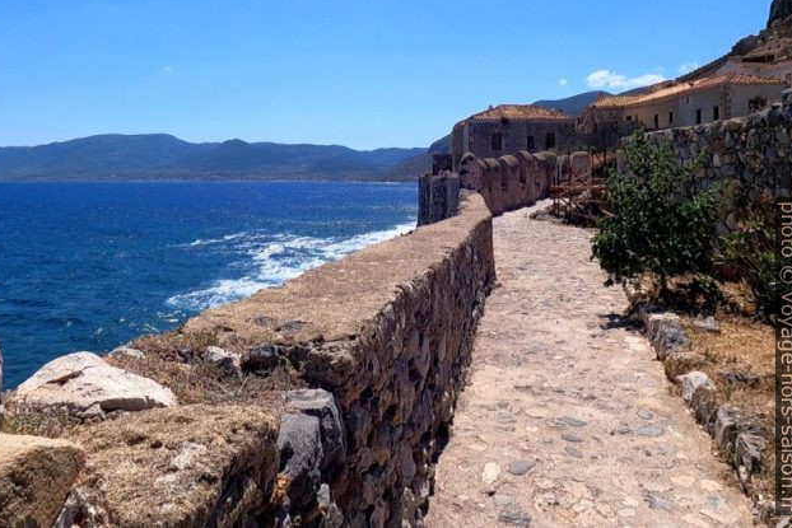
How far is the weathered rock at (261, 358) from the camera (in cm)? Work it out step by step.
Edge pixels: (242, 359), (280, 359)
True size ≈ 19.5 cm
Apparent size = 280 - 242 = 38 px
Focal length ≈ 680 px
Distance = focal length × true size / apparent size = 680 × 19.5 / 38 = 348.9 cm
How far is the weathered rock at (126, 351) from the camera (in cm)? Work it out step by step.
Edge pixels: (108, 352), (145, 356)
True size ≈ 18.8 cm
Apparent size = √((145 - 108)² + (356 - 352)²) = 37 px
Distance = focal length × true size / apparent size = 680 × 18.8 / 37 = 345.5 cm
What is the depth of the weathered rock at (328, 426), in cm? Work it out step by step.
Edge pixels: (292, 390), (337, 461)
True size ≈ 37.6 cm
Apparent size = √((337 - 292)² + (461 - 390)²) = 84 px
Distance = focal length × true size / apparent size = 680 × 37.6 / 84 = 304.4 cm
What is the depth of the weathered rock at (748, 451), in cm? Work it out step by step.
Edge pixels: (750, 433), (750, 474)
True size ≈ 29.3 cm
Apparent size = 474 - 433 = 41 px
Distance = focal length × true size / apparent size = 680 × 29.3 / 41 = 486.0 cm
